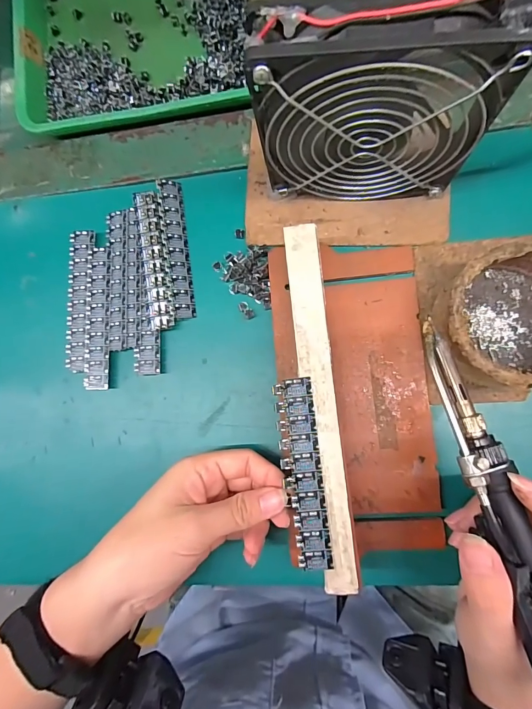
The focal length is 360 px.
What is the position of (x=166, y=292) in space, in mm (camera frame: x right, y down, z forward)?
(-74, -46, 269)

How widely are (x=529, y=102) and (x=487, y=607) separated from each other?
1.040ft

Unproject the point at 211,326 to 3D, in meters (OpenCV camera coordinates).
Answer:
(-0.041, -0.021, 0.271)

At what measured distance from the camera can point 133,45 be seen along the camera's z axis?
303mm

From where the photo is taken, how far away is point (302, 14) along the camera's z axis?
151 mm

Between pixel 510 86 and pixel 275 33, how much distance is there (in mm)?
107

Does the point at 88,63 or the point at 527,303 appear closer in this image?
the point at 527,303

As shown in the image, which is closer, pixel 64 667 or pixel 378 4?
pixel 378 4

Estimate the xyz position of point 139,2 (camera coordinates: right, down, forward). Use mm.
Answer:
(-107, -298, 305)

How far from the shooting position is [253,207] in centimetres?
27.4

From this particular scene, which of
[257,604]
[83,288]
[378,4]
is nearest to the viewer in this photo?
[378,4]

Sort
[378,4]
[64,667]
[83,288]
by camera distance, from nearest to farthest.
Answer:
[378,4], [64,667], [83,288]

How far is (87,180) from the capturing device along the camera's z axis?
29.6 centimetres

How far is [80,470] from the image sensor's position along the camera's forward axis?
279 mm

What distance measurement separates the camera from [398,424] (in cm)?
24.0

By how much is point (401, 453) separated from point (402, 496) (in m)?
0.027

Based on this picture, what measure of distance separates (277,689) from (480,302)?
284mm

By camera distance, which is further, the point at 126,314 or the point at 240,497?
the point at 126,314

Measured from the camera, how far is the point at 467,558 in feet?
0.547

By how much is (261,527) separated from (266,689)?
0.107 meters

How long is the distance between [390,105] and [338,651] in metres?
0.379

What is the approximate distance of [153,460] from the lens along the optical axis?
0.267 metres

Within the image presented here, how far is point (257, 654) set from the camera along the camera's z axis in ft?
0.891
